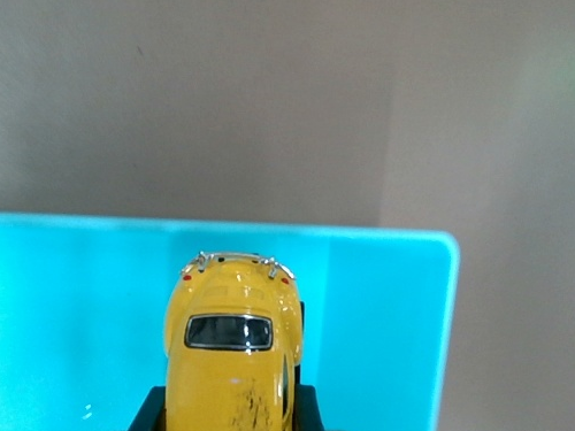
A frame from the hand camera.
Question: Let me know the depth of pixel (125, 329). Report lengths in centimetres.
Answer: 24.0

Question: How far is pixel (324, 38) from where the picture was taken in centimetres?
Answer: 29.2

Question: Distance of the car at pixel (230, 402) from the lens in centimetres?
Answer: 11.9

